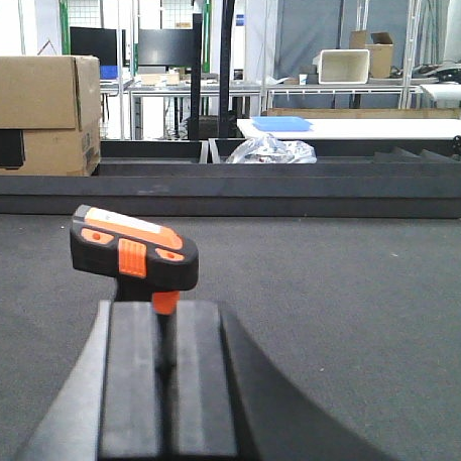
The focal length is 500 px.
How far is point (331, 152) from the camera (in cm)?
150.8
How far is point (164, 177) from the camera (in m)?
0.927
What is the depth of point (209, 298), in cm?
64.5
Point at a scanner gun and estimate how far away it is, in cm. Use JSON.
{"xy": [132, 248], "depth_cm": 37.8}
